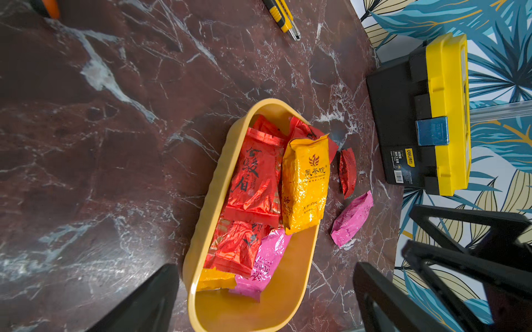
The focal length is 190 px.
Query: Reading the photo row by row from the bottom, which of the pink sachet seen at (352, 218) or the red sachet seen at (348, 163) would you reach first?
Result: the pink sachet
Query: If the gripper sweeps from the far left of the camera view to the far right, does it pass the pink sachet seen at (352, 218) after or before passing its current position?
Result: after
